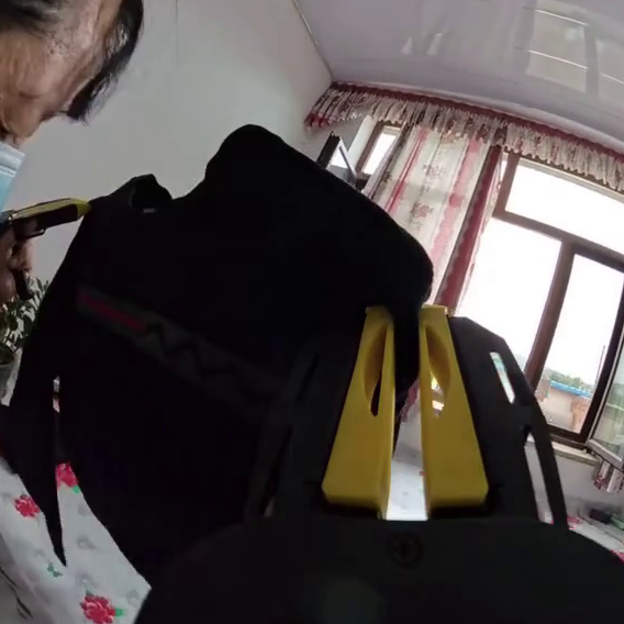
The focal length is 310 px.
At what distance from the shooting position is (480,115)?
1.60 m

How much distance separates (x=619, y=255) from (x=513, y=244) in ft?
2.43

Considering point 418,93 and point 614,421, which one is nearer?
point 614,421

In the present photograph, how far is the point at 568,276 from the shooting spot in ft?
4.78

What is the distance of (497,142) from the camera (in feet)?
5.08

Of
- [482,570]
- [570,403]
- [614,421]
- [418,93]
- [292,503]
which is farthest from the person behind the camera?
[418,93]

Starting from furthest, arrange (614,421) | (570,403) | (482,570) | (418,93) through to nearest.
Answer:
(418,93) > (570,403) > (614,421) > (482,570)

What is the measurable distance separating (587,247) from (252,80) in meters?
2.34

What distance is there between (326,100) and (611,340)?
8.862 ft

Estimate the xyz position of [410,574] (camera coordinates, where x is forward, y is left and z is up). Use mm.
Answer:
(38, -13, -43)

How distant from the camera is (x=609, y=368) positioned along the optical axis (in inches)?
51.00

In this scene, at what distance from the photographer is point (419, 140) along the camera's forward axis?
6.080ft

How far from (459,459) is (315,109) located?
263.0 cm

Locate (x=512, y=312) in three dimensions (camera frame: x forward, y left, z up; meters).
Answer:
(1.613, -1.215, -0.004)

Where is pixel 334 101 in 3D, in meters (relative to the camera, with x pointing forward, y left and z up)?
(2.090, -0.090, 1.623)

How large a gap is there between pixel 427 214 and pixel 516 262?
65.1cm

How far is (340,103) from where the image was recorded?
2.07m

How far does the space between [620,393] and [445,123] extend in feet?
6.89

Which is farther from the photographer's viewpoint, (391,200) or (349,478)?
(391,200)

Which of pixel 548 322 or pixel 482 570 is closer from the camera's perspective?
pixel 482 570

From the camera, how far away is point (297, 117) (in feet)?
6.68

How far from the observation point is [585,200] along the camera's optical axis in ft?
4.64

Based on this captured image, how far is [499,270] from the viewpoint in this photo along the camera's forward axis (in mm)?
1668
